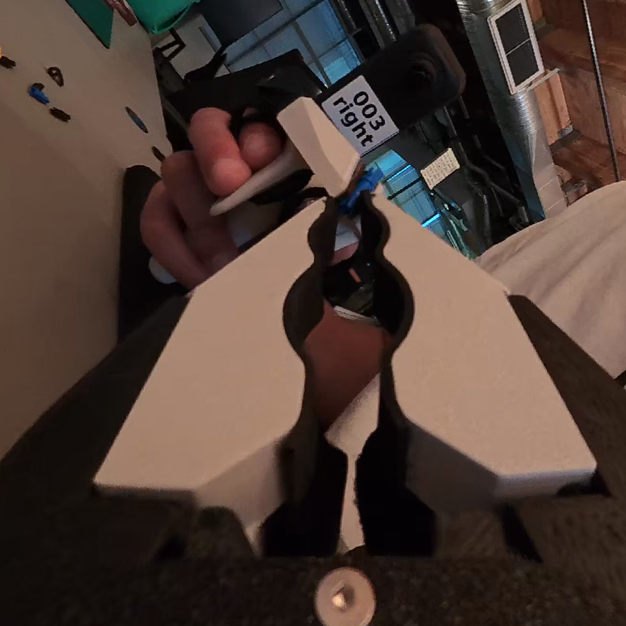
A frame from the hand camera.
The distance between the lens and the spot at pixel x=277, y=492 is 3 inches.
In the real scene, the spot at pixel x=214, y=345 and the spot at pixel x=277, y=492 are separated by 1 inch, point to point.
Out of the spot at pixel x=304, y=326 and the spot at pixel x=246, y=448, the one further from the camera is the spot at pixel x=304, y=326.
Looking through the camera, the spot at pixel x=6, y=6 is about 16 inches away.
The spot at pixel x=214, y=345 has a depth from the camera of 3 inches.
